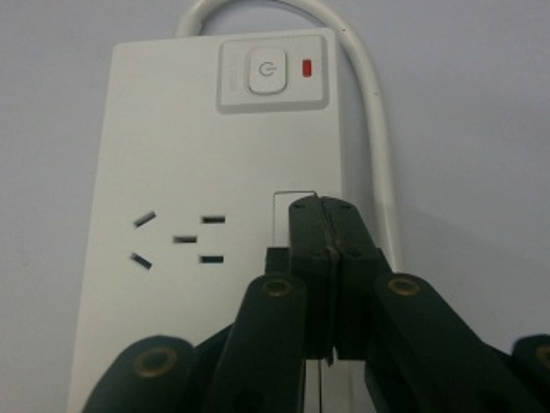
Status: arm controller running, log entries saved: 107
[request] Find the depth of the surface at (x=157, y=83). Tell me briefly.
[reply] About 13.5 cm from the camera.
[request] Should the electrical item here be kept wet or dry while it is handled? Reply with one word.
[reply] Dry
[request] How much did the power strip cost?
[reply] I can't tell its price from the photo.
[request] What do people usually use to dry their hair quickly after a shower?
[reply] A hair dryer
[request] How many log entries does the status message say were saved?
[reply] The status message says 107 log entries were saved.
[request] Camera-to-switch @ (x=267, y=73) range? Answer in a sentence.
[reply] The switch @ (x=267, y=73) sits about 12.7 cm away.
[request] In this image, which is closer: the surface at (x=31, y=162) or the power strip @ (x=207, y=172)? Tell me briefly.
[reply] Going with the power strip @ (x=207, y=172).
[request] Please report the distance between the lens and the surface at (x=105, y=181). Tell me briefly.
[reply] Estimated at 13.0 cm.
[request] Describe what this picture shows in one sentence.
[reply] A dark gripper is held over a white power strip with a power button and a cord, lying on a plain pale surface.
